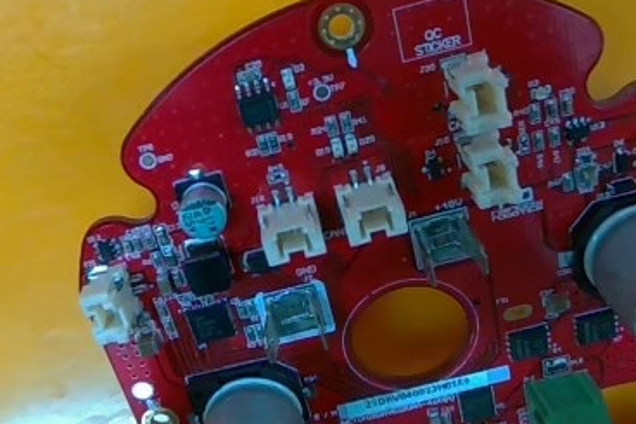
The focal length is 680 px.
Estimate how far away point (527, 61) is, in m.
0.104
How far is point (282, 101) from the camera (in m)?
0.105
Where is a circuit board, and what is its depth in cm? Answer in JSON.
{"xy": [284, 180], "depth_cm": 10.9}
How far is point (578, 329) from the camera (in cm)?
11.8
